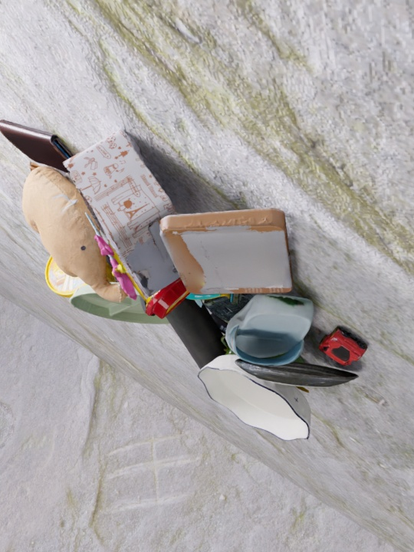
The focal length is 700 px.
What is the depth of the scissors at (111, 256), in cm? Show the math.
Opposite edges: (85, 214), (136, 298)
Real span parallel to the image plane ~ 12.1 cm
Span in pixels = sqrt((136 - 85)**2 + (298 - 214)**2) = 98 px
Depth = focal length * real span / span in pixels = 700 * 12.1 / 98 = 86.4 cm
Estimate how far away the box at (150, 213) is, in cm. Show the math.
Opposite edges: (64, 165), (292, 281)
Real span parallel to the image plane ~ 29.4 cm
Span in pixels = sqrt((292 - 64)**2 + (281 - 165)**2) = 256 px
Depth = focal length * real span / span in pixels = 700 * 29.4 / 256 = 80.4 cm
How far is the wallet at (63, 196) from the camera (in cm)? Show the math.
Opposite edges: (31, 163), (90, 214)
Real span parallel to the image plane ~ 12.3 cm
Span in pixels = sqrt((90 - 31)**2 + (214 - 163)**2) = 78 px
Depth = focal length * real span / span in pixels = 700 * 12.3 / 78 = 110.4 cm
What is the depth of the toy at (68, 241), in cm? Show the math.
Opposite edges: (31, 164), (118, 302)
Real span parallel to the image plane ~ 22.5 cm
Span in pixels = sqrt((118 - 31)**2 + (302 - 164)**2) = 163 px
Depth = focal length * real span / span in pixels = 700 * 22.5 / 163 = 96.6 cm
